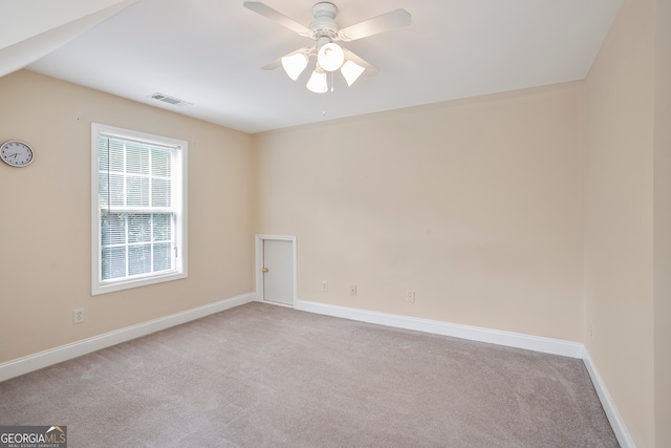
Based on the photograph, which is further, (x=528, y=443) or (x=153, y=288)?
(x=153, y=288)

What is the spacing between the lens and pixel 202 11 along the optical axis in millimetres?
1842

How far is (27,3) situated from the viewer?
41.6 inches

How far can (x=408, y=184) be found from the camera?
3.68 metres

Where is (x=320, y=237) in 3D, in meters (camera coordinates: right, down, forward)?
(-0.20, 0.18, 4.29)

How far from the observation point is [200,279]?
4109 mm

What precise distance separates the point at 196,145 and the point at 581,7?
3819 millimetres

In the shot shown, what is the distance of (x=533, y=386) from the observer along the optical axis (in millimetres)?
2443

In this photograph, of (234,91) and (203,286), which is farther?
(203,286)

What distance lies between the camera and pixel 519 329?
124 inches

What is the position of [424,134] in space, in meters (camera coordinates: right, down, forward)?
(0.98, -0.99, 3.57)

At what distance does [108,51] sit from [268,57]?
44.6 inches

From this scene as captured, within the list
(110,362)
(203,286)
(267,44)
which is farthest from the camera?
(203,286)

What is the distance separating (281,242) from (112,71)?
2.72m

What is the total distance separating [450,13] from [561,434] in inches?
101

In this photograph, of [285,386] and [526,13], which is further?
[285,386]

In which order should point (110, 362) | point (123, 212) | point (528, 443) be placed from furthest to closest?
1. point (123, 212)
2. point (110, 362)
3. point (528, 443)

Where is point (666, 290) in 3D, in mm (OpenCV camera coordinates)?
(1413, 282, 1381)

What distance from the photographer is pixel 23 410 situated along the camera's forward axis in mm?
2125

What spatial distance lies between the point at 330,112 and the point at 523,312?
9.66 feet

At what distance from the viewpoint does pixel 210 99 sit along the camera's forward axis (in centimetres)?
328

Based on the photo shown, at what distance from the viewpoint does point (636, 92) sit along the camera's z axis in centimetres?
162

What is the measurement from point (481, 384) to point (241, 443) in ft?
5.84
